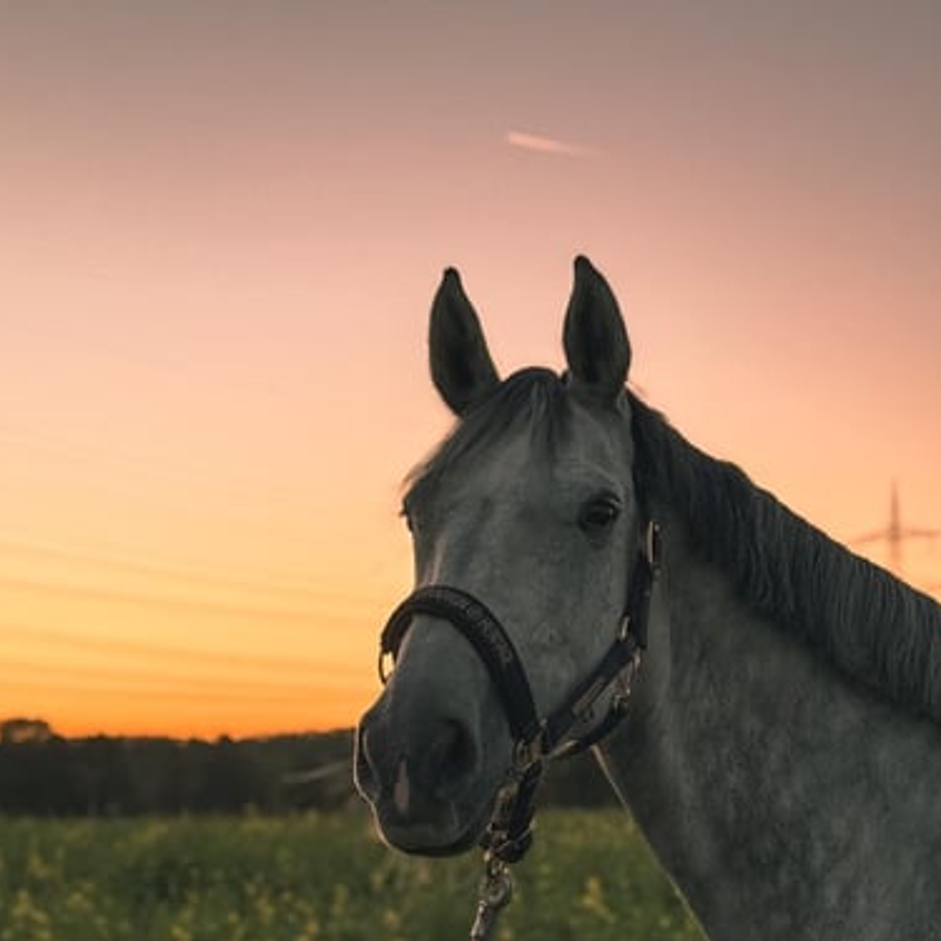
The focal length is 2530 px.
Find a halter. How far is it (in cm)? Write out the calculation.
Pixel: (523, 696)
Endpoints: (488, 851), (651, 520)
Apparent span = √((651 - 488)² + (851 - 520)²) = 369 px
Real span ≈ 39.3 cm
Distance from the camera = focal length × real span / apparent span = 2530 × 39.3 / 369 = 269.5 cm
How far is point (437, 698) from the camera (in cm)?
259.7
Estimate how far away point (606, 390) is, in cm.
282.9
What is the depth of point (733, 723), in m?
2.784
